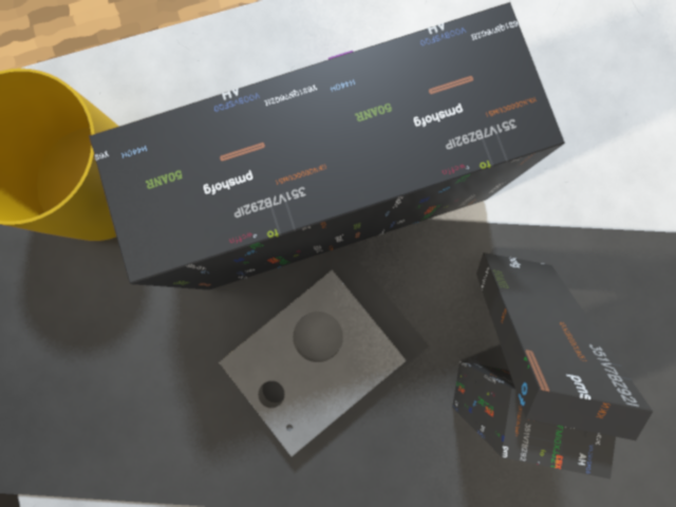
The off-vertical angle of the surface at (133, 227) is 90°.
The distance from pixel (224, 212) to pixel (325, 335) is 6in.
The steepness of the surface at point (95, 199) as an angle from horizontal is 89°.
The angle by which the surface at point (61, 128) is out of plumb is 2°.
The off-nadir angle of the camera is 6°.
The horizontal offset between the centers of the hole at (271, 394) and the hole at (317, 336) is 2in.
